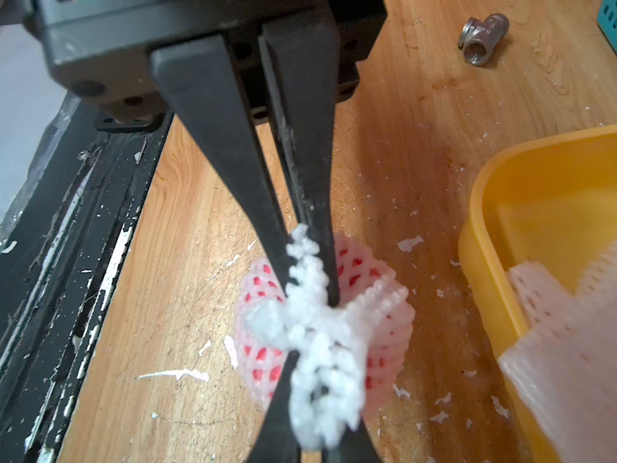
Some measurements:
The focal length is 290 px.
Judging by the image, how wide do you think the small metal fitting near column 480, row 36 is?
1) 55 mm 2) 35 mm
2) 35 mm
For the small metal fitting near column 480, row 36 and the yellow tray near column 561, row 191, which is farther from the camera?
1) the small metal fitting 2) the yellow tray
1) the small metal fitting
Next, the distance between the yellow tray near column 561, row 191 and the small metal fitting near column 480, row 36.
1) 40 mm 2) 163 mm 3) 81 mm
2) 163 mm
